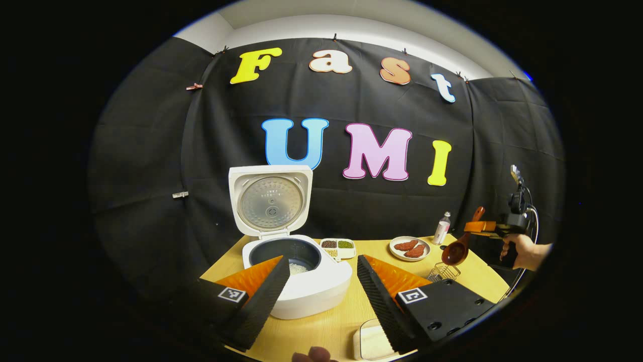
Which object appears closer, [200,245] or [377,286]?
[377,286]

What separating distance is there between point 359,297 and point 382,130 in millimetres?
786

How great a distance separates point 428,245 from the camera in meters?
0.623

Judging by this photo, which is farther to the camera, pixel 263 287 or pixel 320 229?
pixel 320 229

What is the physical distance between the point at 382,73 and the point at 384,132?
414mm

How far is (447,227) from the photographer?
61.2 centimetres

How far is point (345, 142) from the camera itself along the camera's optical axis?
721 mm

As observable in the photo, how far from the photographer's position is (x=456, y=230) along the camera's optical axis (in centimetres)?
80.0

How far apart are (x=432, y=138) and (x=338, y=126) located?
1.756 feet

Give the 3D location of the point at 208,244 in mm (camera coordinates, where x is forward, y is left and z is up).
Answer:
(781, 730, -425)

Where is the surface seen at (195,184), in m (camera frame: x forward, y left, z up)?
(0.724, 0.736, 0.010)

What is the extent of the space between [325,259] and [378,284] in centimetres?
33.9

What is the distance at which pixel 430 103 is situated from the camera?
65.8 cm

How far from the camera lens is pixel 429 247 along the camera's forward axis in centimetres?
59.8

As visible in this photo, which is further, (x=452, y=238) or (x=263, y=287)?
(x=452, y=238)

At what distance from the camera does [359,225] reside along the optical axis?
0.799 meters

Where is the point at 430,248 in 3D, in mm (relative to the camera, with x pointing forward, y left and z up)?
(586, -513, -337)

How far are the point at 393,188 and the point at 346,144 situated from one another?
1.141 feet

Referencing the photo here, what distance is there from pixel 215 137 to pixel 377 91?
895 mm

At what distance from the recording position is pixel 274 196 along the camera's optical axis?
45.0cm

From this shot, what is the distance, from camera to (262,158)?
2.401 ft
